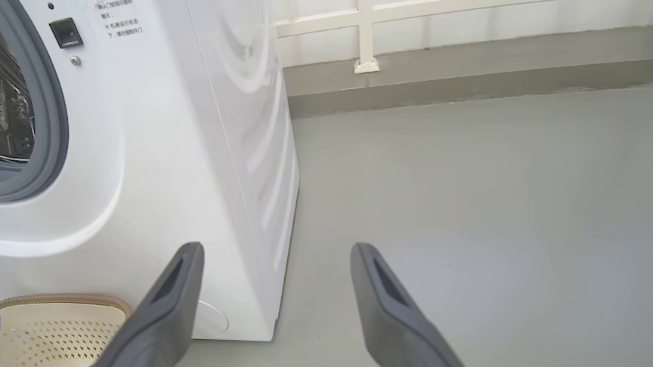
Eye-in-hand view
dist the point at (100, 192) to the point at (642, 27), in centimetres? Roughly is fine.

roughly 146 cm

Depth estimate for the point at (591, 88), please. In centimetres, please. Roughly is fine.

roughly 105 cm

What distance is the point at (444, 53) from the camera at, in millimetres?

roughly 1204 mm

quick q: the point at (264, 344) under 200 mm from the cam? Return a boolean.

false

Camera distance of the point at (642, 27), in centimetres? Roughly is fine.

roughly 118 cm

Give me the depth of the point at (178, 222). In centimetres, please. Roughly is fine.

roughly 38 cm

